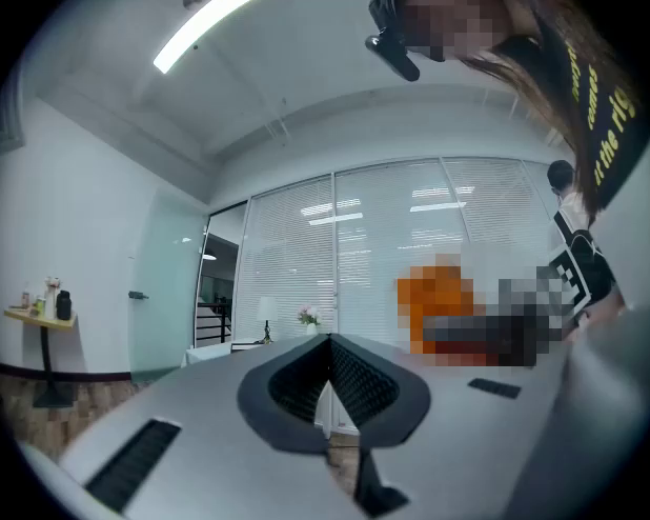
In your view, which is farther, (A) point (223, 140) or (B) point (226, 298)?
(B) point (226, 298)

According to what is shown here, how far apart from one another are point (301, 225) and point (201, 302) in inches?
87.52

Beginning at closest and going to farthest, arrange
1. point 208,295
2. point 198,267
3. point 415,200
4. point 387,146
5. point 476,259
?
point 476,259 → point 415,200 → point 387,146 → point 198,267 → point 208,295

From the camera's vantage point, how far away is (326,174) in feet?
5.159

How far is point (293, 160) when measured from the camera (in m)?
1.811

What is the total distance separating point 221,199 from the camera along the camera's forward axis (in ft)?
6.993

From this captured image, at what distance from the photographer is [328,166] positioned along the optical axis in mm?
1598

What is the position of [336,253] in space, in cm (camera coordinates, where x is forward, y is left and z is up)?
(135.2, -9.5, 5.9)

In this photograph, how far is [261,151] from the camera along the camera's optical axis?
2145 millimetres

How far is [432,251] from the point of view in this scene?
1093 millimetres

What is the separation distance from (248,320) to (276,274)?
56.4 centimetres

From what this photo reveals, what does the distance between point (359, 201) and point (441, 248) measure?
82.0cm

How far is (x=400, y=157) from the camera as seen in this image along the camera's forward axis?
134.1 cm

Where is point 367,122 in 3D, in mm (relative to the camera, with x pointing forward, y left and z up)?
(1624, -539, 1775)

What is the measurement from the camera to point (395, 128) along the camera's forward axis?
1.467 meters

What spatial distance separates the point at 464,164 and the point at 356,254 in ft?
4.846

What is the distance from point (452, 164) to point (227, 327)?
418.6 centimetres

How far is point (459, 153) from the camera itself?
1.152 m

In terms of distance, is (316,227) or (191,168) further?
(191,168)

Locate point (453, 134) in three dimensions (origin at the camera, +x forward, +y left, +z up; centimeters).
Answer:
(122.1, -148.3, 146.3)

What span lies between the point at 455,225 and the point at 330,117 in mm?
2230

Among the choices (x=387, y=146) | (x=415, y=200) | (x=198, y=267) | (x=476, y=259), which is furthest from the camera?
(x=198, y=267)
